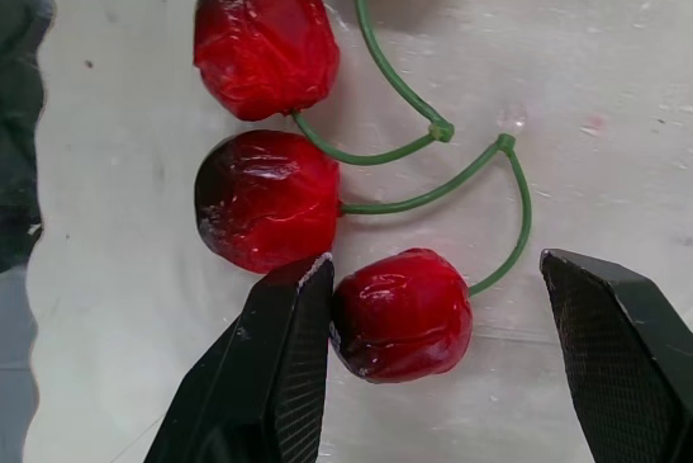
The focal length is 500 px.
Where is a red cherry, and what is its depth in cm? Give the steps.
Location: (266, 51)
Edge pixels: (194, 58), (326, 14)
Size in pixels = √((326 - 194)² + (58 - 14)²) = 139 px
Real size ≈ 2.6 cm
Depth = focal length · real size / size in pixels = 500 · 2.6 / 139 = 9.4 cm
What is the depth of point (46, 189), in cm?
12.3
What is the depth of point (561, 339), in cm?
10.7
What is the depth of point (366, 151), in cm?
11.2
